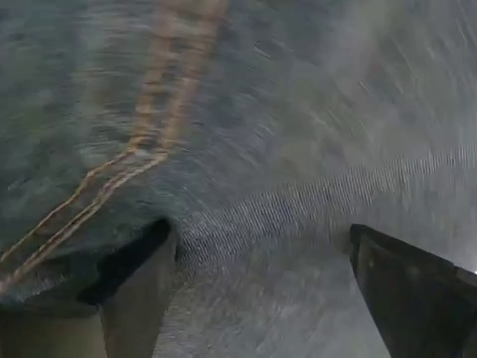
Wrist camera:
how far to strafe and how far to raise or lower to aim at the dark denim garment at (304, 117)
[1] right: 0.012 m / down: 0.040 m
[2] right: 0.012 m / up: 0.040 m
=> 2
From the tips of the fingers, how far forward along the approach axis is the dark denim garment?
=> 0.006 m
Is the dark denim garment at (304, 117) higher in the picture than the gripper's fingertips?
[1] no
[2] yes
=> 2
